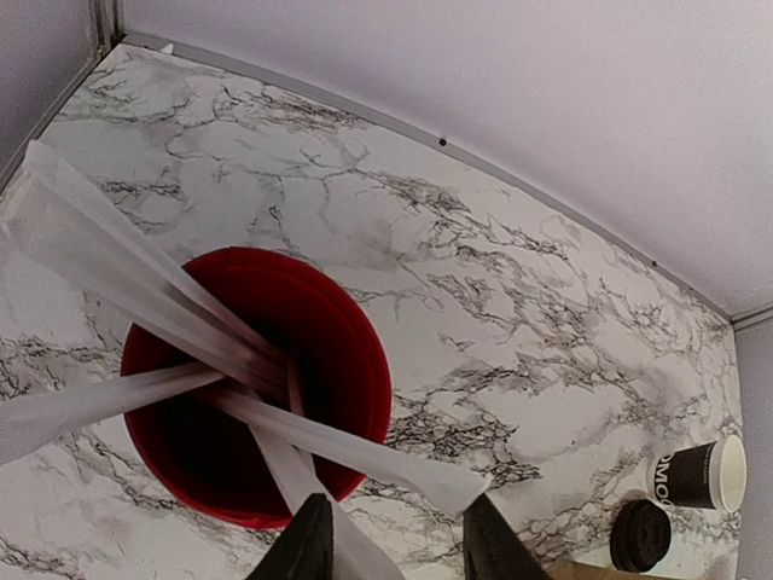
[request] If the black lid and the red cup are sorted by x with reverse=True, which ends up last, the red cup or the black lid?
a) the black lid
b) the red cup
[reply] b) the red cup
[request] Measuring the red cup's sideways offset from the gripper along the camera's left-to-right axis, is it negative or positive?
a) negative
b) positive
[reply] a) negative
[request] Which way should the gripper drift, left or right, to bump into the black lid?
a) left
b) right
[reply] b) right
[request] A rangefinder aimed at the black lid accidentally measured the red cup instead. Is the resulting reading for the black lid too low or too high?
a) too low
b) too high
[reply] a) too low
